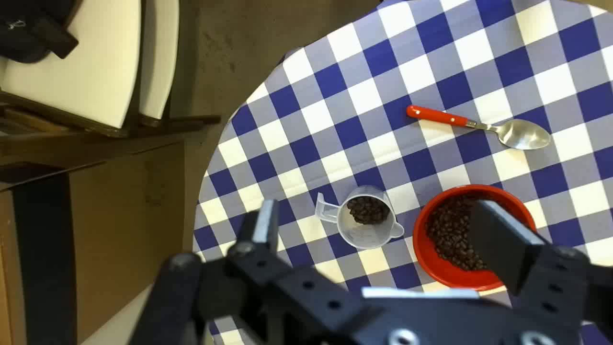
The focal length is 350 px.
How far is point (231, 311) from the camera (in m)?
0.116
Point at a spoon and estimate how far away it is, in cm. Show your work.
Pixel: (479, 125)
Edges: (406, 113), (551, 140)
Size in pixels = sqrt((551 - 406)^2 + (140 - 113)^2) = 147 px
Actual size ≈ 20.5 cm
Depth = focal length * actual size / size in pixels = 350 * 20.5 / 147 = 48.8 cm
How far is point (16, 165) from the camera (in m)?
0.785
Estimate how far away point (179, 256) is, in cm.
10.9
